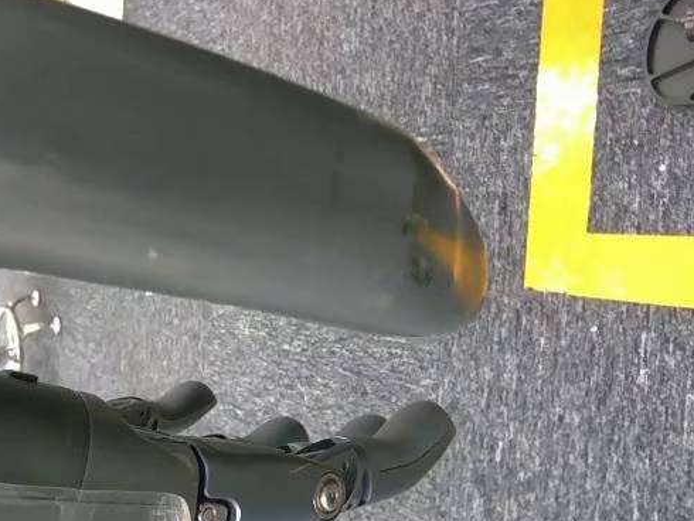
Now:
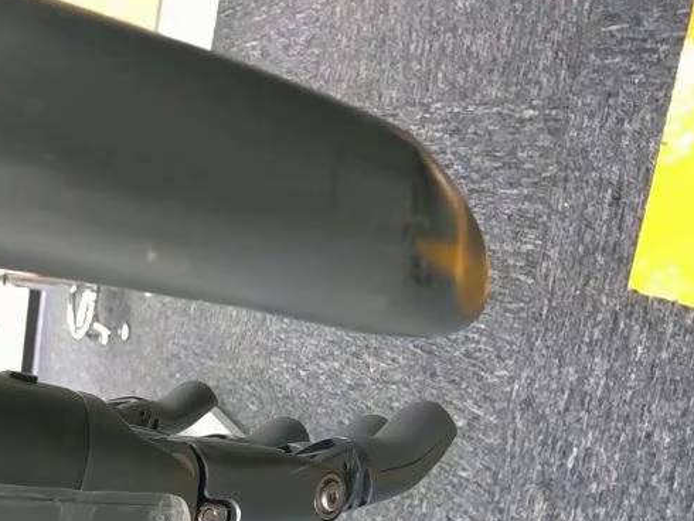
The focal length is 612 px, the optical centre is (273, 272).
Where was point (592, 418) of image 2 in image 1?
[511, 411]
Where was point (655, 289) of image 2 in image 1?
[546, 284]
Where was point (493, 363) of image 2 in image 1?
[417, 374]
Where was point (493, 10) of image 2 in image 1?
[376, 51]
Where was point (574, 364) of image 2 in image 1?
[488, 363]
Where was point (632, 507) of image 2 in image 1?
[557, 488]
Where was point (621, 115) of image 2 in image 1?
[496, 134]
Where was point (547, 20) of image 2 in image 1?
[423, 56]
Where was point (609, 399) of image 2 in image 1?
[523, 391]
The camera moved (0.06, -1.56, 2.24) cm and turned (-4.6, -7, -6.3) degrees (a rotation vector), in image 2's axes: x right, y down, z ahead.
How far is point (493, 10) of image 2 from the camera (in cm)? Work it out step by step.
In image 1: (376, 51)
Lens distortion: small
Corrected for the turn = (376, 51) rotated by (4.6, 7, 6.3) degrees = (488, 4)
Shift in y = 4 - 10 = -6 px, too small to triangulate
Depth by eye ≈ 69.2 cm
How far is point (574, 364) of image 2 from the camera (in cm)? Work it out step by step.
In image 1: (488, 363)
Lens distortion: small
Corrected for the turn = (488, 363) rotated by (4.6, 7, 6.3) degrees = (564, 345)
Shift in y = 345 - 364 = -19 px
Pixels from centre = 345 - 272 = 73 px
Depth = (focal length * move down - pixels from centre * move ahead) / shift = (612 * (-1.56) - 73 * 2.24) / (-19) = (-954.72 - 163.52) / (-19) = -1118.24 / (-19) = 58.9 cm
